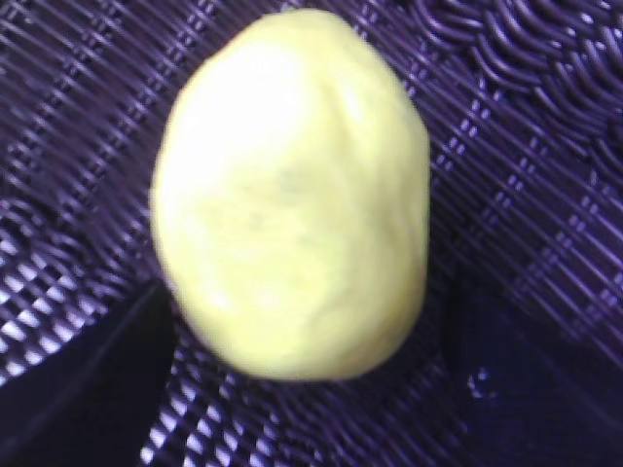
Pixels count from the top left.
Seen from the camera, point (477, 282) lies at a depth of 11 centimeters.
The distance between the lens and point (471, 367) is 10 centimeters.
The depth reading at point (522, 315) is 10 centimeters.
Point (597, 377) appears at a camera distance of 8 centimeters.
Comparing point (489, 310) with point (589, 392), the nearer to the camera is point (589, 392).
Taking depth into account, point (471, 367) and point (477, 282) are 2 centimeters apart.
